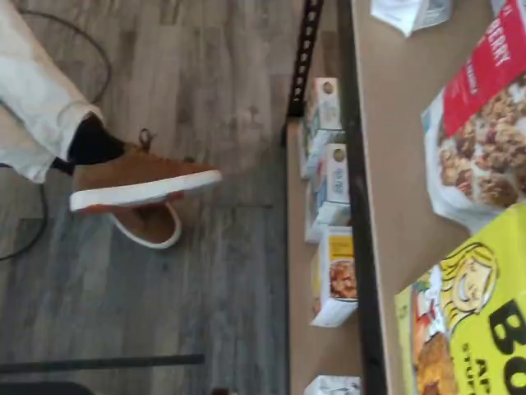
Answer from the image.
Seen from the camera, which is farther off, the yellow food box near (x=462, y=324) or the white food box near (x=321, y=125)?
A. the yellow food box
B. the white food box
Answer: B
